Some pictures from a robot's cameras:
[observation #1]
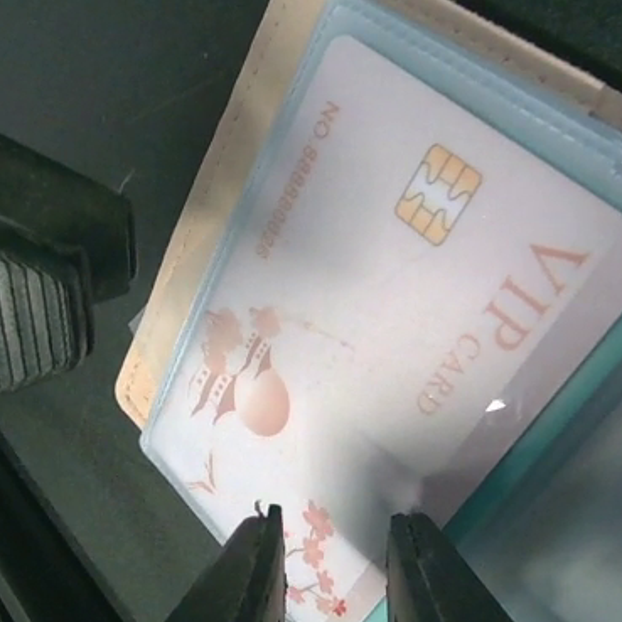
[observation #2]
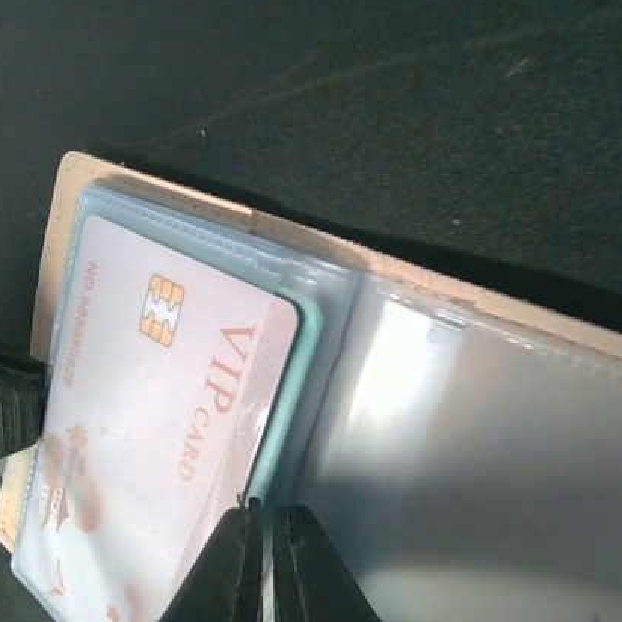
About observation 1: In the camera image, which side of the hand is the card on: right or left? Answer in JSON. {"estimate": "right"}
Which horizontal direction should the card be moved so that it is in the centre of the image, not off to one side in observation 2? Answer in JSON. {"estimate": "right"}
